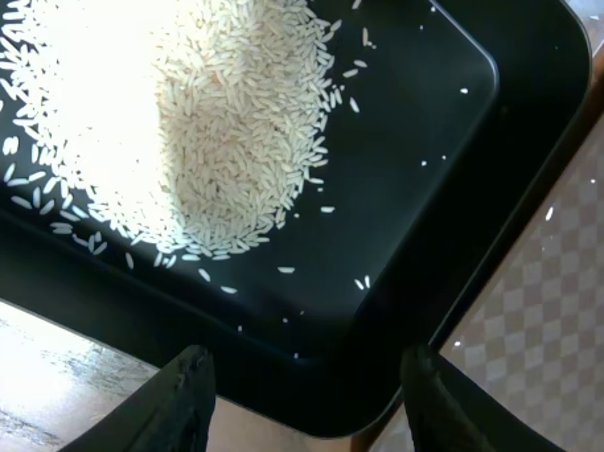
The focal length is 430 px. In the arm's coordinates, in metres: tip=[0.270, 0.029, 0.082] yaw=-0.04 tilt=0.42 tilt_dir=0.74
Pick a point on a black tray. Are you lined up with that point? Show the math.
Black tray: at (414, 233)
Where the gripper would land: (235, 261)
Error right in the picture ~ 0.083 m
Error up in the picture ~ 0.008 m
Picture right, in the arm's axes = (cos(yaw), sin(yaw)) = (cos(-0.04), sin(-0.04)) = (0.999, -0.040)
Picture up, in the arm's axes = (-sin(yaw), cos(yaw)) = (0.040, 0.999)
Move = error right * picture right + error up * picture up = 0.083 * (0.999, -0.040) + 0.008 * (0.040, 0.999) = (0.083, 0.005) m
New position = tip + move = (0.270, 0.029) + (0.083, 0.005) = (0.353, 0.034) m
Distance to move = sqrt(0.083**2 + 0.005**2) = 0.083 m
Lined up (within 0.02 m)? 0.083 >= 0.02, so no
